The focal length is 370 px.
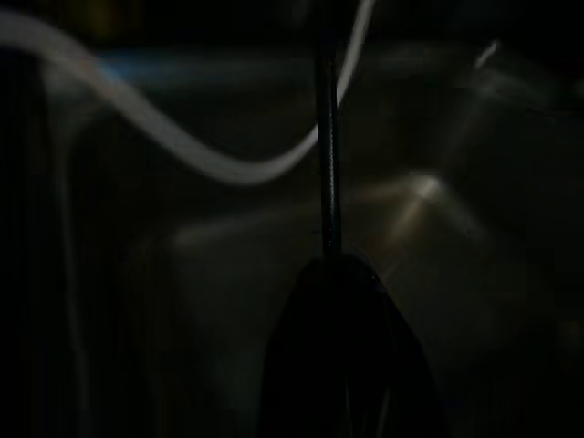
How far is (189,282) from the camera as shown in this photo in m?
0.343

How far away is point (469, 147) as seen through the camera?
1.414ft

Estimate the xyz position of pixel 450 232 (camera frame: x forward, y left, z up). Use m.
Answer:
(0.457, -0.193, -0.020)

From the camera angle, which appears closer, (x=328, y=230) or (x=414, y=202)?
(x=328, y=230)

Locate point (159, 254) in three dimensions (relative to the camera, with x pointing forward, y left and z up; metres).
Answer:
(0.346, 0.127, -0.035)

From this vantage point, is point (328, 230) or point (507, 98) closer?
point (328, 230)

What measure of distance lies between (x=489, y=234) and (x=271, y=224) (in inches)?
10.12

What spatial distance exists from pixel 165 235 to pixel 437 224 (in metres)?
0.323

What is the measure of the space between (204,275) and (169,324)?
2.14 inches

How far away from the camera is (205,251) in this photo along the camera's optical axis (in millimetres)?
360

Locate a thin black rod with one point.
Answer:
(328, 137)

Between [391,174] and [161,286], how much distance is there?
0.293 metres

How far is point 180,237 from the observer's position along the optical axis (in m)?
0.356

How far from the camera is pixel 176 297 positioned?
1.097 feet

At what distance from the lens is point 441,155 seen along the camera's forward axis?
444 millimetres

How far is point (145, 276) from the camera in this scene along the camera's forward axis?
0.334 m

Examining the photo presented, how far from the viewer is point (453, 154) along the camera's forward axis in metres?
0.440
